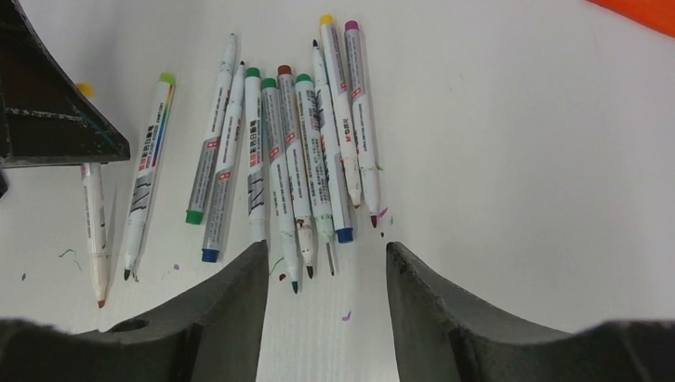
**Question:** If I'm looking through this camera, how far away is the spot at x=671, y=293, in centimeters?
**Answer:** 22.1

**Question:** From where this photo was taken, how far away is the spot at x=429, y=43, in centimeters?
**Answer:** 26.6

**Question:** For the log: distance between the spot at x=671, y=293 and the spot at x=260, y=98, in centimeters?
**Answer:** 26.3

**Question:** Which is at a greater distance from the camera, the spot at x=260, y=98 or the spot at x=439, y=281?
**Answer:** spot at x=260, y=98

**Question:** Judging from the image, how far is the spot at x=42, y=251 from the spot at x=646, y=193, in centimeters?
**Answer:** 36.9

